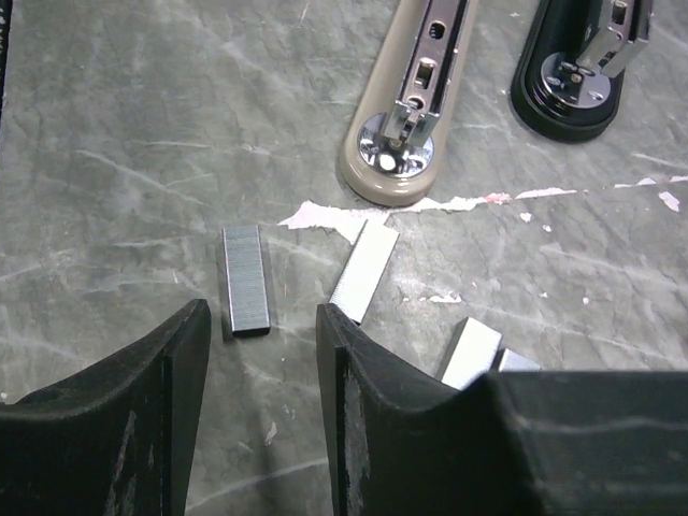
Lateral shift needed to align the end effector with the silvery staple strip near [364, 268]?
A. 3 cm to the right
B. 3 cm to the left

A

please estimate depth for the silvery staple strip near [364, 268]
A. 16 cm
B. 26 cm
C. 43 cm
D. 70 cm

A

